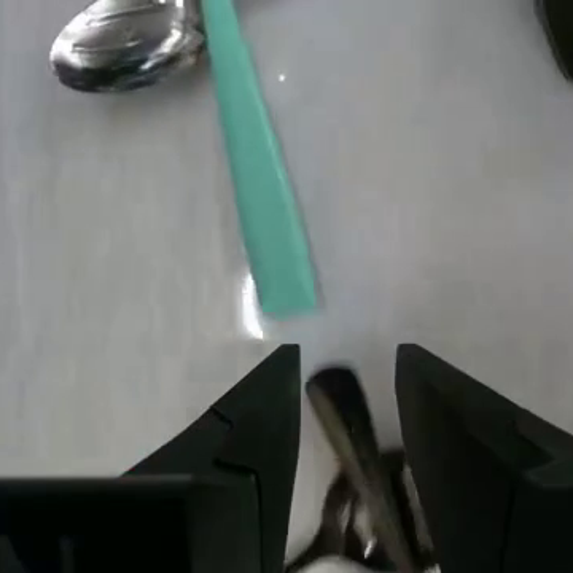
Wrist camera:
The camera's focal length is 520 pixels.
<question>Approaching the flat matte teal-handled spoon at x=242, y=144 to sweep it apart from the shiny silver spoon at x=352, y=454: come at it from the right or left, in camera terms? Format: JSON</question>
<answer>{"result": "right"}</answer>
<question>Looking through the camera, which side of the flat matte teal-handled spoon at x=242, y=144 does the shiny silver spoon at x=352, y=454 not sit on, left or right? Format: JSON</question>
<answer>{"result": "left"}</answer>
